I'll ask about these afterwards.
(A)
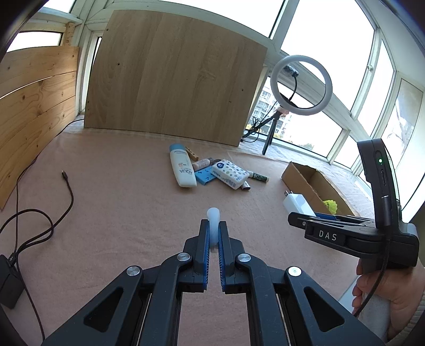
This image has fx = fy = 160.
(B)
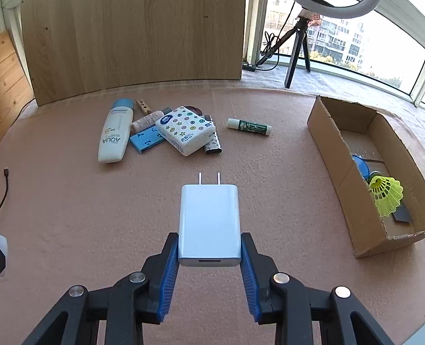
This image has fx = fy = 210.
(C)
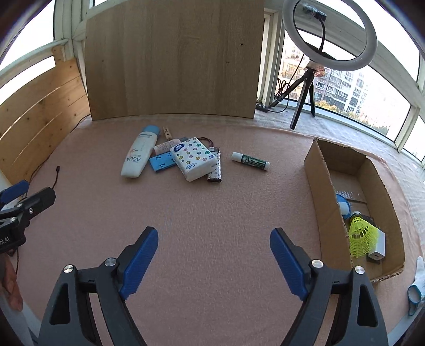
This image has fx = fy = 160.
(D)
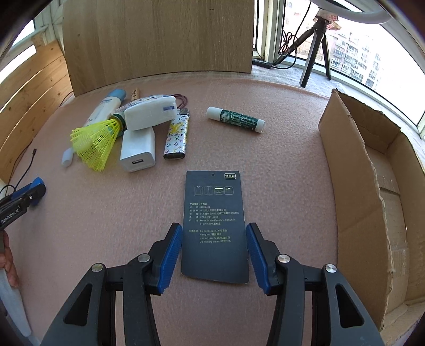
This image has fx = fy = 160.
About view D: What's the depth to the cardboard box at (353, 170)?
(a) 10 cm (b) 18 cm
a
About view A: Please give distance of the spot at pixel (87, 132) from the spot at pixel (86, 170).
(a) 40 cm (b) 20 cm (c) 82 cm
b
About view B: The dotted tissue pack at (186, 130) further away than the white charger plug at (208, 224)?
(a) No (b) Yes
b
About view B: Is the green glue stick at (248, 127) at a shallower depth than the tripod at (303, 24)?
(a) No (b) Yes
b
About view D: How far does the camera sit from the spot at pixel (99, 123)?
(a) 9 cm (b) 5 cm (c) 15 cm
c
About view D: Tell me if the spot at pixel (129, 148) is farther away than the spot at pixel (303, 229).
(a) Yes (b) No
a
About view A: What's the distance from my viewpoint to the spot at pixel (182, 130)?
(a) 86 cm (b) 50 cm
b
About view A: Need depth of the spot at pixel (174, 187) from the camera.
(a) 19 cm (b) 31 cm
b
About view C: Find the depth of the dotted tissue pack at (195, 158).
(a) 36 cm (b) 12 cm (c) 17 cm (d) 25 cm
d
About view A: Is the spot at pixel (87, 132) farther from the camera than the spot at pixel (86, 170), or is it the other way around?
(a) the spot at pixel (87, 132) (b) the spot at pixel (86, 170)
a
